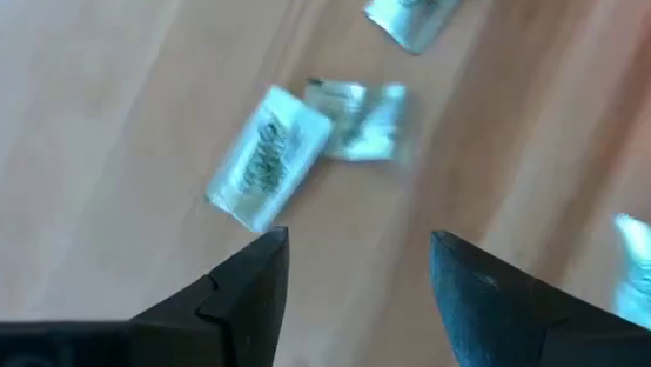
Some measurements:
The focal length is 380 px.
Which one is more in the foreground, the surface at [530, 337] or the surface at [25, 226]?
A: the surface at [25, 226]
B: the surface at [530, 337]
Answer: B: the surface at [530, 337]
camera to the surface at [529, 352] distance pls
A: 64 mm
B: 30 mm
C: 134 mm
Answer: A: 64 mm
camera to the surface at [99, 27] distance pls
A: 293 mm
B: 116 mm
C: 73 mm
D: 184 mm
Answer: D: 184 mm
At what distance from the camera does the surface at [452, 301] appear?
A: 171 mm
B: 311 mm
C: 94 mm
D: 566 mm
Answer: C: 94 mm
